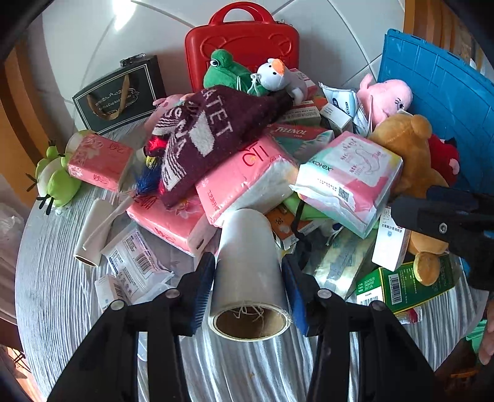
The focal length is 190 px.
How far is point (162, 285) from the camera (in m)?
0.19
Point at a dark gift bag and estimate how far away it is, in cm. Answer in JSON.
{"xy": [120, 98], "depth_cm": 37.6}
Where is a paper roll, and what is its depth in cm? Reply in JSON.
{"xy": [234, 313], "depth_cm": 10.7}
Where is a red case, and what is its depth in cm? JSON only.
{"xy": [246, 50], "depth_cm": 34.2}
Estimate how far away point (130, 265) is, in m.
0.20
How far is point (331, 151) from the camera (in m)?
0.14
